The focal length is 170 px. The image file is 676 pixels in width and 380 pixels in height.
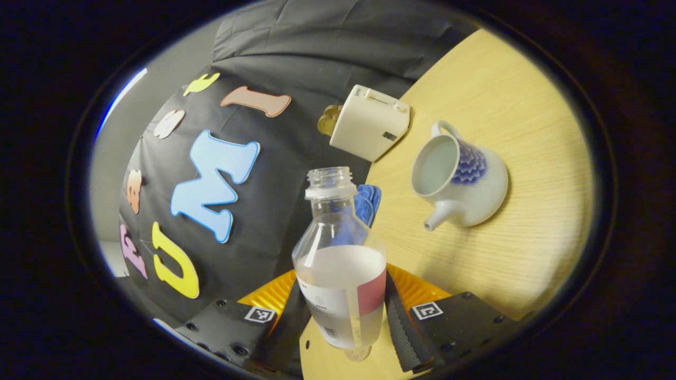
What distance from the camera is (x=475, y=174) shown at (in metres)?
0.102

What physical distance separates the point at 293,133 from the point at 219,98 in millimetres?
454

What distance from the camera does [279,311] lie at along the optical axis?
6.5 centimetres

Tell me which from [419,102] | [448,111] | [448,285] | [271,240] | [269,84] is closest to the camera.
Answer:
[448,285]

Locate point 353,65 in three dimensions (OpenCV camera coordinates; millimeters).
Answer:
(51, -504, 428)

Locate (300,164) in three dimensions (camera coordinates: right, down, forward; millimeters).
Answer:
(-121, -103, 526)

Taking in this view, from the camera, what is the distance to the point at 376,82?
1.515 ft

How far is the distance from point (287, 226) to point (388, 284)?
0.446m

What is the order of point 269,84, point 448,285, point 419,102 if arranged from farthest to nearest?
point 269,84, point 419,102, point 448,285

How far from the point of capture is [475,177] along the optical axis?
4.04 inches

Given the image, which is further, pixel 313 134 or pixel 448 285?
pixel 313 134

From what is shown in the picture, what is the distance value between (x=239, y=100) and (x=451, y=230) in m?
0.820

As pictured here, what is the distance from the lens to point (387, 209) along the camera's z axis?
34.3 cm

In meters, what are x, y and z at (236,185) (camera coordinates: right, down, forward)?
(-0.332, -0.026, 0.477)

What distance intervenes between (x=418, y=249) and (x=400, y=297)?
149 millimetres

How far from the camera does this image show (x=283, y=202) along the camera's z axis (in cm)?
50.3

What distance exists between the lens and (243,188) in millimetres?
481

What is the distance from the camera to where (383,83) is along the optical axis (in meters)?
0.457

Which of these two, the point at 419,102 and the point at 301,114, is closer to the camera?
the point at 419,102

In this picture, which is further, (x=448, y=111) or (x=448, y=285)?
(x=448, y=111)

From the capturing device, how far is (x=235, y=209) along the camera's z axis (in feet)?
1.537

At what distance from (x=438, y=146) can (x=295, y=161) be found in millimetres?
451

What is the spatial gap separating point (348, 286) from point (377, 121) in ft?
1.202
